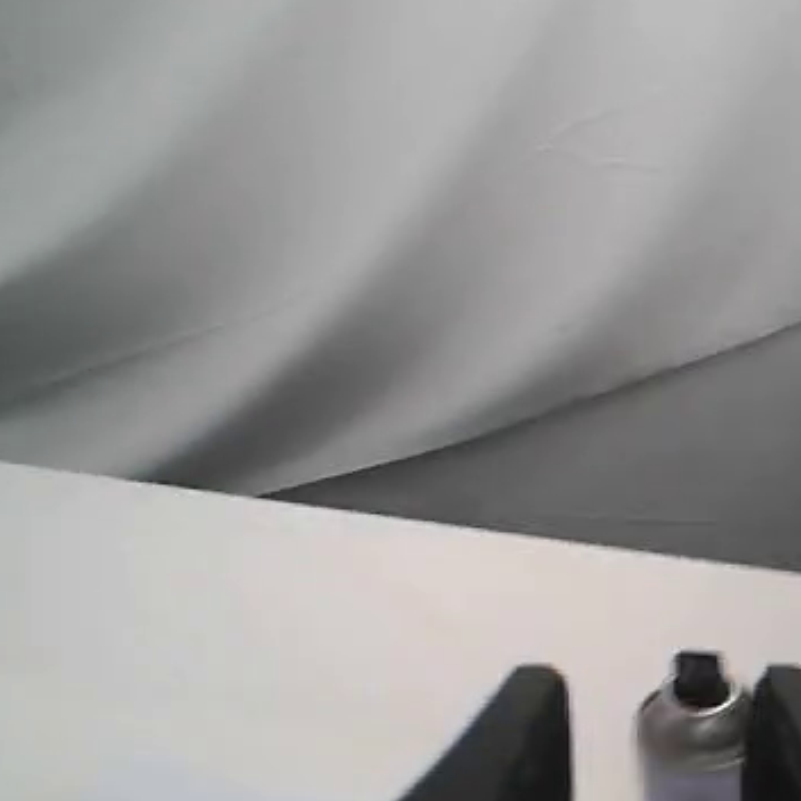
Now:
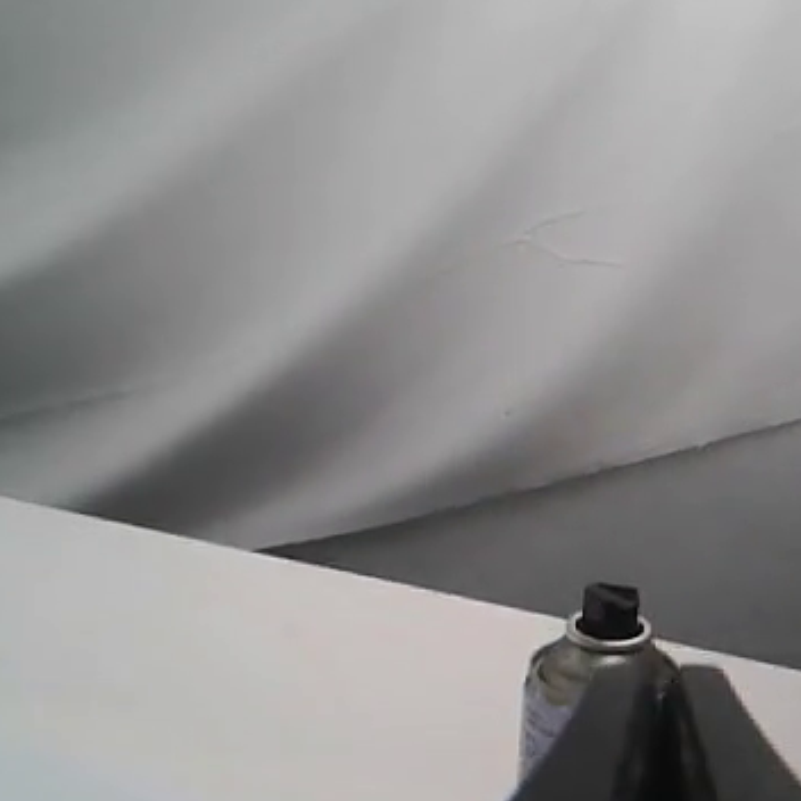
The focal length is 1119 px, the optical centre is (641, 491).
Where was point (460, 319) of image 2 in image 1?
[500, 239]
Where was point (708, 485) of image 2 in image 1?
[767, 377]
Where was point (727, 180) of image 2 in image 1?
[755, 69]
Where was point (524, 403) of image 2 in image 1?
[575, 317]
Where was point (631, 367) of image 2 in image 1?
[677, 270]
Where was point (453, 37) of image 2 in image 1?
out of view
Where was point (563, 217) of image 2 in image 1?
[589, 125]
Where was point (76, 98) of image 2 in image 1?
[76, 54]
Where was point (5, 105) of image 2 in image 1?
[8, 69]
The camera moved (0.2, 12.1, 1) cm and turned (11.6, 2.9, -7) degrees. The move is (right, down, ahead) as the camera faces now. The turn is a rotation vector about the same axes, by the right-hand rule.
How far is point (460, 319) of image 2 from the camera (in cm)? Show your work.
Same point in image 1: (500, 239)
Lens distortion: small
With the camera's turn undone = (500, 239) rotated by (-11.6, -2.9, 7) degrees = (464, 450)
Shift in y = 450 - 319 = 131 px
Pixels from centre = 450 - 491 = -41 px
Depth = (focal length * move down - pixels from centre * move ahead) / shift = (1119 * 12.1 - (-41) * 1) / 131 = (13539.9 - (-41)) / 131 = 13580.9 / 131 = 103.7 cm
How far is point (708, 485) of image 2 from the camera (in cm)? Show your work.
Same point in image 1: (767, 377)
Lens distortion: small
With the camera's turn undone = (767, 377) rotated by (-11.6, -2.9, 7) degrees = (709, 617)
Shift in y = 617 - 485 = 132 px
Pixels from centre = 617 - 491 = 126 px
Depth = (focal length * move down - pixels from centre * move ahead) / shift = (1119 * 12.1 - 126 * 1) / 132 = (13539.9 - 126) / 132 = 13413.9 / 132 = 101.6 cm
